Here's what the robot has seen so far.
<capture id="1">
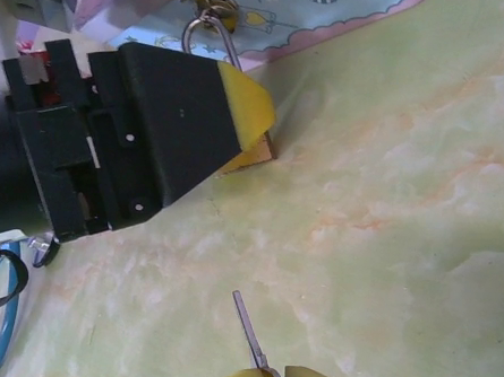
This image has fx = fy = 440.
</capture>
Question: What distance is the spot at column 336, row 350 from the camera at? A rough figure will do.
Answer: 15 cm

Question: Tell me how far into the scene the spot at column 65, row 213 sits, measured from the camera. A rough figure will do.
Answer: 14 cm

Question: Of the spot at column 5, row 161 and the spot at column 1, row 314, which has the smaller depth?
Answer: The spot at column 5, row 161

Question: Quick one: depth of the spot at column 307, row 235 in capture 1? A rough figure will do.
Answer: 18 cm

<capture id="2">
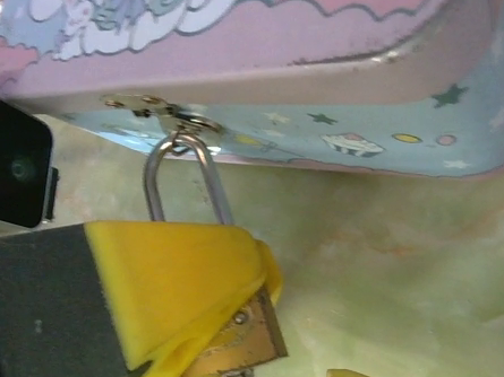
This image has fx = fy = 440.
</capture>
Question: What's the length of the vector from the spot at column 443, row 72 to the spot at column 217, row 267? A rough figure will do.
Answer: 6 cm

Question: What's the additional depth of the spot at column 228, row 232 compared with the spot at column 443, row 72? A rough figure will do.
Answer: 4 cm

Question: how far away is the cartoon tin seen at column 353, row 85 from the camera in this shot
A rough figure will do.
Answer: 8 cm

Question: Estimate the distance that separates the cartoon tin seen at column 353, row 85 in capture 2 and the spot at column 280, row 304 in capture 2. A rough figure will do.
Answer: 10 cm

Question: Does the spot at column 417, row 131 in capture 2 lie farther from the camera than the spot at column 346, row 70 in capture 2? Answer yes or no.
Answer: Yes

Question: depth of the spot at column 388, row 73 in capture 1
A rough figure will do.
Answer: 18 cm

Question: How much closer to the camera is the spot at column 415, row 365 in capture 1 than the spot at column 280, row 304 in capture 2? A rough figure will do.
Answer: 3 cm

